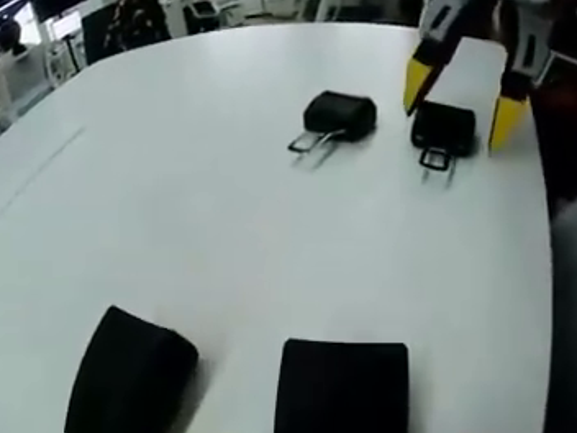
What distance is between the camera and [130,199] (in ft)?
0.888

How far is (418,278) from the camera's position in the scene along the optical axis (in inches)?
6.82

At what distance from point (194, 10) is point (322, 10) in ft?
7.529

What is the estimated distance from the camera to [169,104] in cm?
40.7

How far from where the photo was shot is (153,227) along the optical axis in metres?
0.238

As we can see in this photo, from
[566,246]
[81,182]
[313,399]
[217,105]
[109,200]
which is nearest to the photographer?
[313,399]

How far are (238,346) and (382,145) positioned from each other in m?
0.188

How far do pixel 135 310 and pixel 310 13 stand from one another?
2416mm

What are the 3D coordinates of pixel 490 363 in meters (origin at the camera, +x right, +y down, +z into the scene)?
(0.094, 0.067, 0.131)

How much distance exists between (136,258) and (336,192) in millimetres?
142

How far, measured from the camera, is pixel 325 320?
0.165 meters

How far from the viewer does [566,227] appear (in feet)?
0.583

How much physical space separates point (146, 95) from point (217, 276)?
1.239 feet

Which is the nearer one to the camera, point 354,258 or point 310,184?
point 354,258

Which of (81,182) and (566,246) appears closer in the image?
(566,246)

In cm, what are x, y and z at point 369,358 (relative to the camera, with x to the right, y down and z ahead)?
(2.9, 5.1, 11.6)

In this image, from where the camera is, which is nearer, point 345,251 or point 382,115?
point 345,251

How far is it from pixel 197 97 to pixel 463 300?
0.369m

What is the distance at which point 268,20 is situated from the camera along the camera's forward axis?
12.535 ft

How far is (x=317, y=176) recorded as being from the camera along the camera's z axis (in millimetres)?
246

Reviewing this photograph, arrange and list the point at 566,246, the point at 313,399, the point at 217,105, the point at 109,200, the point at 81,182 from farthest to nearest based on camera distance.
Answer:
the point at 217,105
the point at 81,182
the point at 109,200
the point at 566,246
the point at 313,399

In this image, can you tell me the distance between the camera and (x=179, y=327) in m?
0.176

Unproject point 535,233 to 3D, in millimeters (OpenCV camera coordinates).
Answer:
(156, 6, 181)
